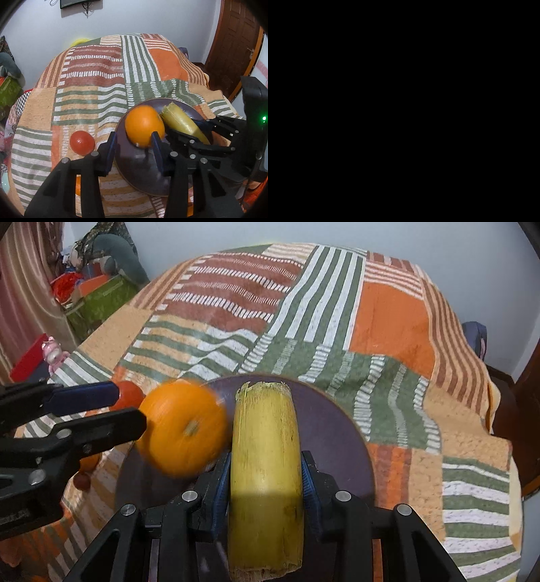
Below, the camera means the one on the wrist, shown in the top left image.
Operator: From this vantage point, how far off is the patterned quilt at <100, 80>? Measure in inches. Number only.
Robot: 10.2
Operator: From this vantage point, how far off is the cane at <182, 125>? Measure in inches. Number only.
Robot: 5.9
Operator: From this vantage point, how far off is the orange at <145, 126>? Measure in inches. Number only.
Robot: 5.4
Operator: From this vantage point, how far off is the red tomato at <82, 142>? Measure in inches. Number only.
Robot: 6.0
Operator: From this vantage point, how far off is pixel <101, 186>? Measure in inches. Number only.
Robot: 4.9
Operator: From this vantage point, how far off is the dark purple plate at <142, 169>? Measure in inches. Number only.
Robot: 5.7
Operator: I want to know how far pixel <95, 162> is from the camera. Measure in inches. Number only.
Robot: 2.7
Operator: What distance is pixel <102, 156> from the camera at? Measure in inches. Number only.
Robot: 3.0
